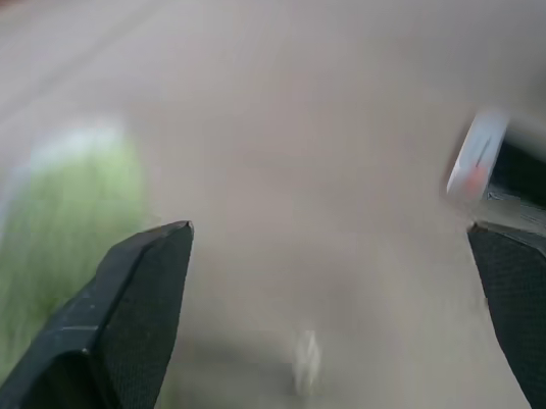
Checking: how far is the point at x=144, y=297 from the point at x=517, y=262, in centimetres? 7.1 cm.
Please report the distance between the lens and the point at x=517, y=262. Report lengths in centimetres. 7.6 cm.
Given the point at x=144, y=297 and the point at x=293, y=392, return the one closer to the camera. The point at x=144, y=297.
Compute the depth of the point at x=147, y=362 in camera coordinates. Report lengths in centimetres. 7.1 cm.
Determine whether the point at x=538, y=355 is positioned at a distance of less than 3 cm from the camera. No.
how far away is the point at x=132, y=391 from the camera in this shot
Report lengths in centimetres. 6.6 cm.
